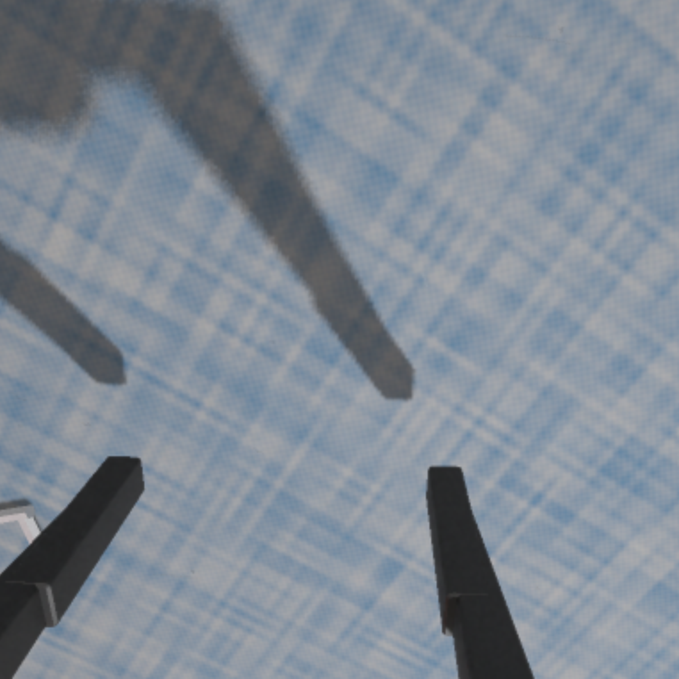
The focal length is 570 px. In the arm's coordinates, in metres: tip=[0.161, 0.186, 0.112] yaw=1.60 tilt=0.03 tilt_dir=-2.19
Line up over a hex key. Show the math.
Hex key: pixel (18, 515)
Spot straight below the gripper: (301, 428)
Error right in the image ≈ -0.087 m
Error up in the image ≈ -0.031 m
Image right, in the arm's axes = (cos(yaw), sin(yaw)) = (cos(1.60), sin(1.60)) = (-0.029, 1.000)
Image up, in the arm's axes = (-sin(yaw), cos(yaw)) = (-1.000, -0.029)
Move = error right × image right + error up × image up = -0.087 × (-0.029, 1.000) + (-0.031) × (-1.000, -0.029) = (0.034, -0.086) m
Target = tip + move = (0.161, 0.186) + (0.034, -0.086) = (0.195, 0.100) m
Distance to move = √(0.034² + (-0.086)²) = 0.092 m
Lined up before moving (within 0.02 m)? 0.092 ≥ 0.02, so no
